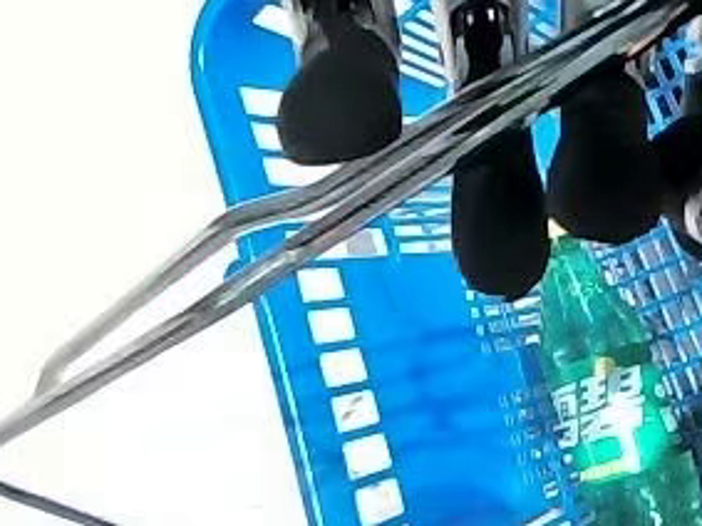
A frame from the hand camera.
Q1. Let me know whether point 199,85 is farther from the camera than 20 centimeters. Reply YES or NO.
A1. YES

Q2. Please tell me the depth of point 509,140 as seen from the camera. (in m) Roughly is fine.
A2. Roughly 0.12 meters.

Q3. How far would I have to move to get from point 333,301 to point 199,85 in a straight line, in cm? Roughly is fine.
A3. Around 12 centimeters, point to point.

